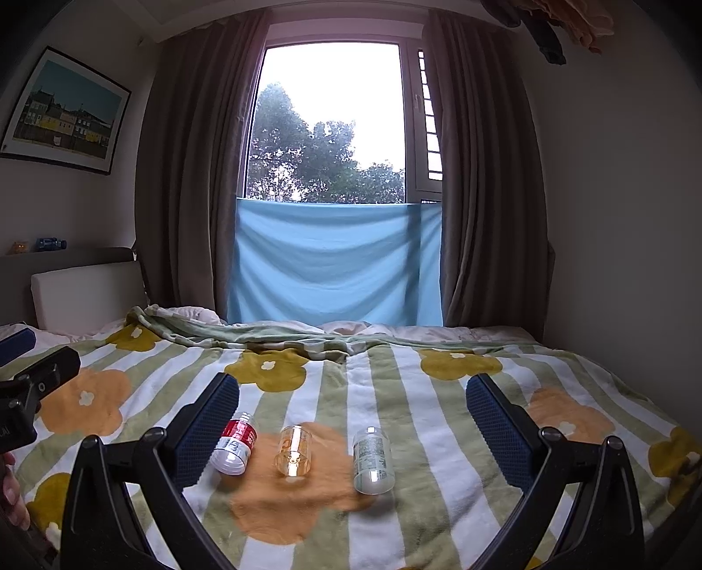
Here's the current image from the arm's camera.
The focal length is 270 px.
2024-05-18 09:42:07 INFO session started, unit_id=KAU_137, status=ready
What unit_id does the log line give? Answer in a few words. KAU_137
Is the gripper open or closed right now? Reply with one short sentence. The gripper is open, with its two fingers wide apart.
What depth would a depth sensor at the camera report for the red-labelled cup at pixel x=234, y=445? About 34.6 cm
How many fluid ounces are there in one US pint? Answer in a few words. 16 US fluid ounces
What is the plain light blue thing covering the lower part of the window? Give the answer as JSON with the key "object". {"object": "cloth"}
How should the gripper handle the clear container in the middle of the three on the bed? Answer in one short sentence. Grip it gently around its sides so that it isn't crushed or dropped.
